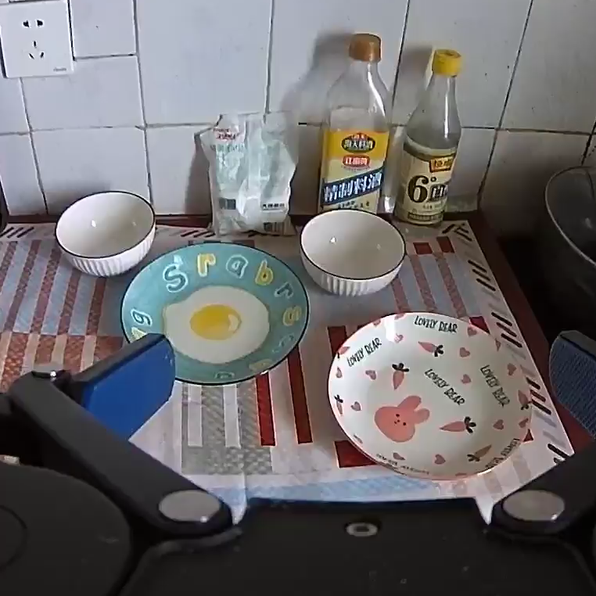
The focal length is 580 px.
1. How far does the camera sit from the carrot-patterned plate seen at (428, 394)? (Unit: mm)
554mm
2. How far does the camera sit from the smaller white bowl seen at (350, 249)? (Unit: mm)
677mm
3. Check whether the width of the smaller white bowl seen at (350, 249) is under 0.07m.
no
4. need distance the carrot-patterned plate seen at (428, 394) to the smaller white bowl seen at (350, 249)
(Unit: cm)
20.1cm
